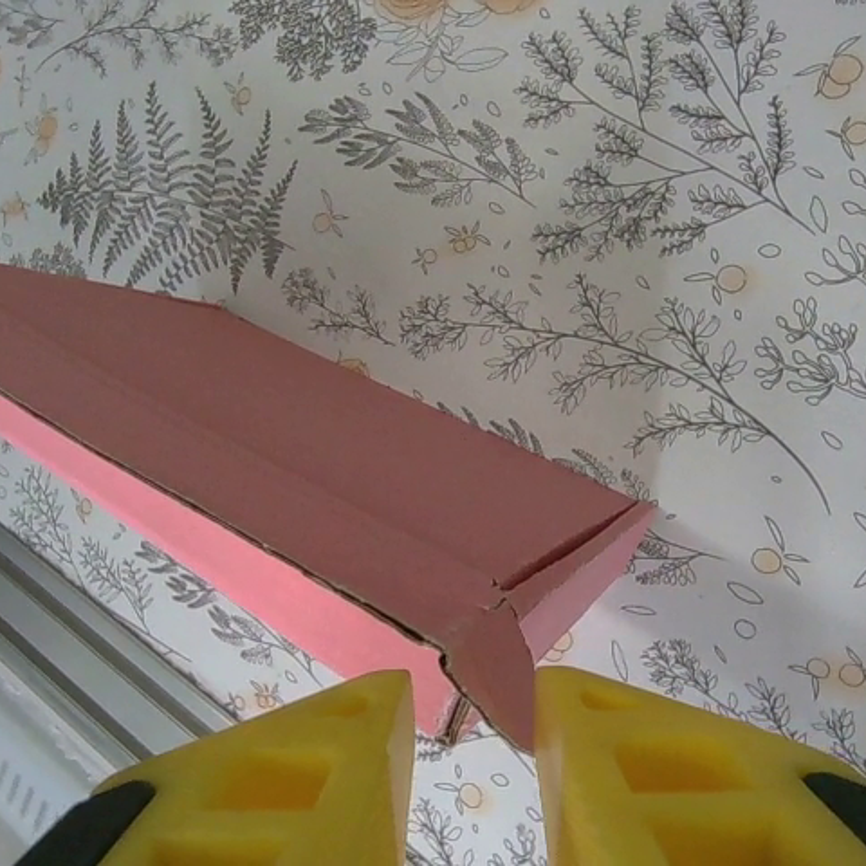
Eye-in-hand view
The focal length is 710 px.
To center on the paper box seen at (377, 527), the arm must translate left.
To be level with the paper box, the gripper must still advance 1.4 in.
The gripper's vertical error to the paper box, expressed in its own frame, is 0.2 in up.
